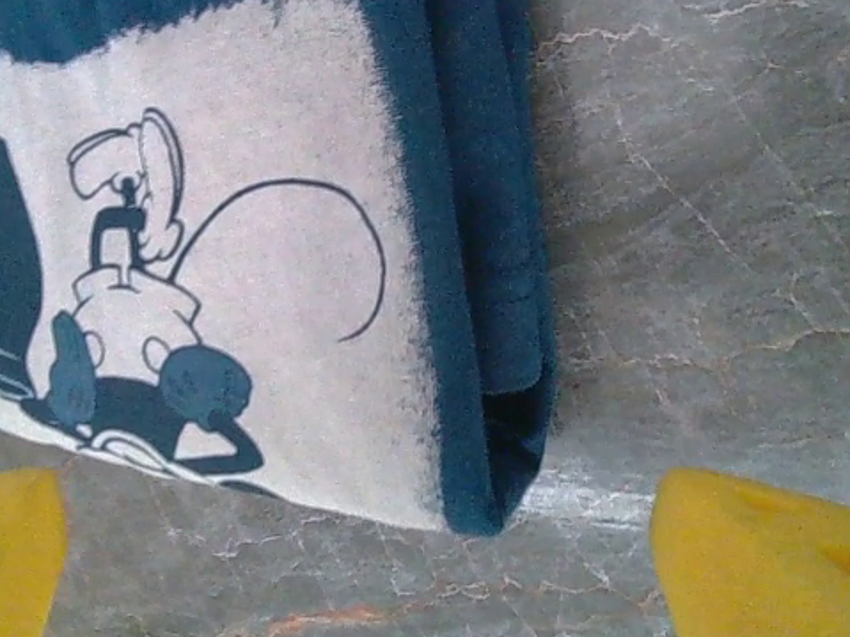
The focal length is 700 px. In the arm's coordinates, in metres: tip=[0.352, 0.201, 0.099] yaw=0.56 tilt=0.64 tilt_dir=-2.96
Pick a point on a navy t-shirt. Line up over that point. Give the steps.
Navy t-shirt: at (226, 213)
Going straight down, the gripper lands at: (514, 367)
Error right in the picture: about -0.056 m
Error up in the picture: about 0.028 m
Picture right, in the arm's axes = (cos(yaw), sin(yaw)) = (cos(0.56), sin(0.56)) = (0.847, 0.531)
Picture up, in the arm's axes = (-sin(yaw), cos(yaw)) = (-0.531, 0.847)
Move = error right * picture right + error up * picture up = -0.056 * (0.847, 0.531) + 0.028 * (-0.531, 0.847) = (-0.062, -0.006) m
New position = tip + move = (0.352, 0.201) + (-0.062, -0.006) = (0.290, 0.195) m
Distance to move = sqrt((-0.062)^2 + (-0.006)^2) = 0.062 m
Lined up before the move (within 0.02 m)? 0.062 >= 0.02, so no
